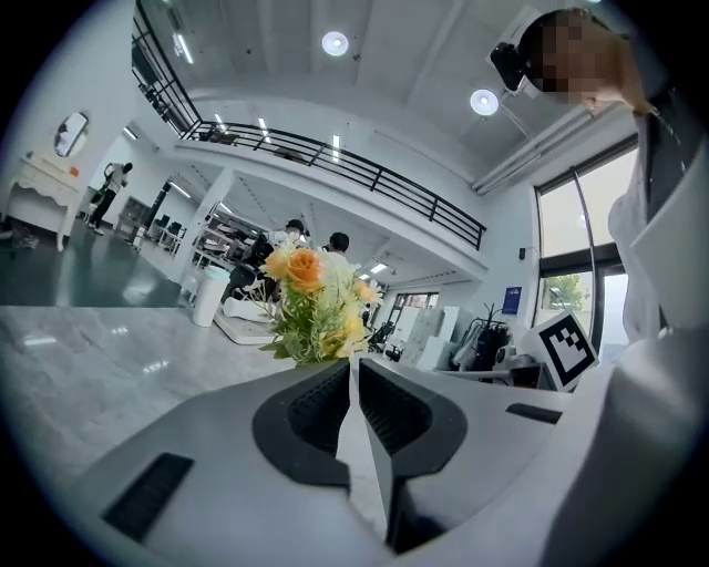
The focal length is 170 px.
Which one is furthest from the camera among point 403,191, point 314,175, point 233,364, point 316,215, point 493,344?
point 316,215

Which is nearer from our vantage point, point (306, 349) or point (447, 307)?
point (306, 349)

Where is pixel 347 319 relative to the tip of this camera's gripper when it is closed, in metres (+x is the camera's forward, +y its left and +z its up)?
(0.065, 0.017, 0.011)

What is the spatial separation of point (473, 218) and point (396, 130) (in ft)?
9.492

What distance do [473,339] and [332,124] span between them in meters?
5.510

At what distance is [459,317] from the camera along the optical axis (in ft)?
9.414

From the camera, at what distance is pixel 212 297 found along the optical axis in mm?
454

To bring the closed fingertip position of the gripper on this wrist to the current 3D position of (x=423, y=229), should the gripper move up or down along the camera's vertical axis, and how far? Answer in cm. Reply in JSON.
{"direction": "up", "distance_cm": 95.6}

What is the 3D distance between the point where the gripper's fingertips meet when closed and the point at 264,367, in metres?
0.465

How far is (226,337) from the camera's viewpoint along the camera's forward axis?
46.8 centimetres

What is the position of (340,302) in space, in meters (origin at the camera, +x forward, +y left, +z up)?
(0.174, 0.016, -0.024)

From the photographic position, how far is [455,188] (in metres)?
3.436

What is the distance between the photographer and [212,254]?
8.394 ft

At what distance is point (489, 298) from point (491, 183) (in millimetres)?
2801

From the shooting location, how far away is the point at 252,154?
2.497 metres

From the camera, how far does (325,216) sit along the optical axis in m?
3.661

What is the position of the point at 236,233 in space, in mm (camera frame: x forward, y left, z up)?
(2710, 2252, 879)

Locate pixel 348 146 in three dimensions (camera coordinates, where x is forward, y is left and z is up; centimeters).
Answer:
(326.4, 17.6, 306.8)

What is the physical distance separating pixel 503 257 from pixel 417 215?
74.84 inches

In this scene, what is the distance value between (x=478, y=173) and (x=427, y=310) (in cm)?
388.8

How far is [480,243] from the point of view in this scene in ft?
10.807

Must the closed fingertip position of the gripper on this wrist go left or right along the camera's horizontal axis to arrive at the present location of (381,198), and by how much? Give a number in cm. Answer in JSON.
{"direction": "right", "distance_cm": 44.4}

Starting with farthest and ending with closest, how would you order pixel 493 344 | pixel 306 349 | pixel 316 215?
pixel 316 215 > pixel 493 344 > pixel 306 349

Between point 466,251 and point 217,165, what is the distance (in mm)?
5387

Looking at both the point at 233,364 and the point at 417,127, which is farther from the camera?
the point at 417,127

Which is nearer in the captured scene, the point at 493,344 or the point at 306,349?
the point at 306,349

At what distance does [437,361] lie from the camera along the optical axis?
8.712ft
